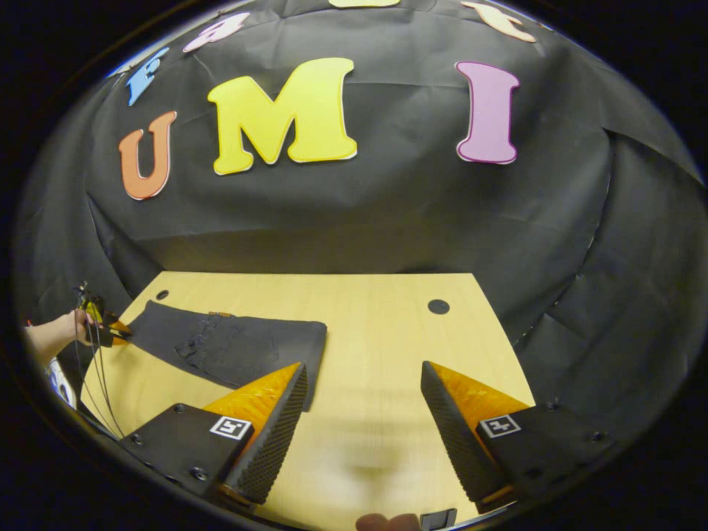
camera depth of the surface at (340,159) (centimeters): 46
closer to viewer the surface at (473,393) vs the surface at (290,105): surface at (473,393)
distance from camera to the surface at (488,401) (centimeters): 8
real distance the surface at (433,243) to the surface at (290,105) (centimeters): 52
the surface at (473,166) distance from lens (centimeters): 43
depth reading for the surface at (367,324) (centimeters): 51
